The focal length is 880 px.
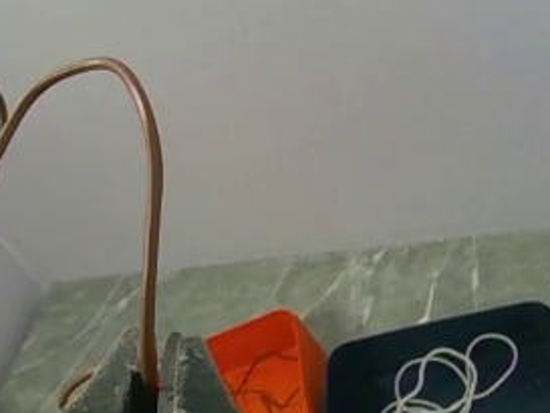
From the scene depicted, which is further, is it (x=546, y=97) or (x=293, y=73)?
(x=293, y=73)

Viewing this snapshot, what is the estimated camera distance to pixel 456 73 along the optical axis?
682mm

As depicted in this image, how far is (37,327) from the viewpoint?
1028mm

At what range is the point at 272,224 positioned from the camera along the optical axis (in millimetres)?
879

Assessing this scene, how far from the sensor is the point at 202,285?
3.079 feet

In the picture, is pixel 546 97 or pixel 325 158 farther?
pixel 325 158

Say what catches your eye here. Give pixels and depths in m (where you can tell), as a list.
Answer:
- navy tray (540, 373): 0.677 m
- white cable (440, 403)

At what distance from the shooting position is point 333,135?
30.10 inches

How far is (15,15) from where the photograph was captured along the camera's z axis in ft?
2.468

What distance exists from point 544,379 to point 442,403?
0.262ft

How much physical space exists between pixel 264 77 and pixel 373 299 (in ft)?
0.753

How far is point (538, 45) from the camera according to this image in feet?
2.115

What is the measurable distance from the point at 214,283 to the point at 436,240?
0.793 ft

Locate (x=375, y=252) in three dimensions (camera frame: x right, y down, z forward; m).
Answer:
(0.095, 0.045, 0.851)

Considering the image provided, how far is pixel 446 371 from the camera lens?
2.335ft

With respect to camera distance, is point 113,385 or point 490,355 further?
point 490,355

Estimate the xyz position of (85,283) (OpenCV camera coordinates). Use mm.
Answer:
(-230, 93, 1039)

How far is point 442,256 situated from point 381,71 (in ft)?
0.659
